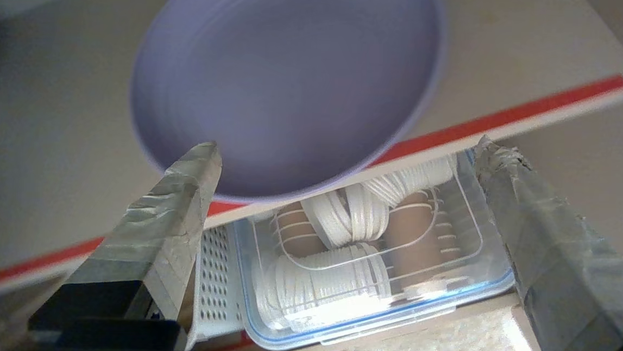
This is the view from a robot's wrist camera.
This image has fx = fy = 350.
camera depth of point x=395, y=281 (metres): 0.370
camera depth of point x=540, y=2 (metres): 0.210
camera depth of point x=519, y=77 (metres): 0.197
camera depth of point x=446, y=260 (metres): 0.363
camera depth of point x=332, y=129 (metres): 0.209
camera depth of point x=320, y=67 (metres): 0.238
